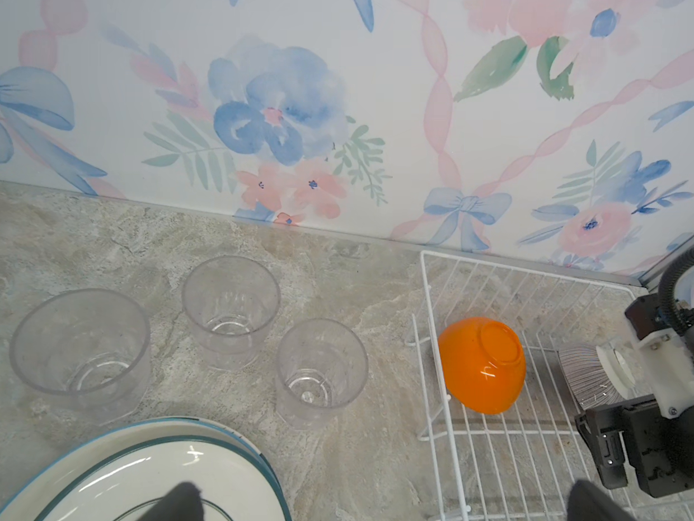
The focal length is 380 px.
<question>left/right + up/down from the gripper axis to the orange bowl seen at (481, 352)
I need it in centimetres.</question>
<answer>11.3 right and 16.6 down</answer>
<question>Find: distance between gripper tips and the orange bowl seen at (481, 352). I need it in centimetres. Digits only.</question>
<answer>35.0</answer>
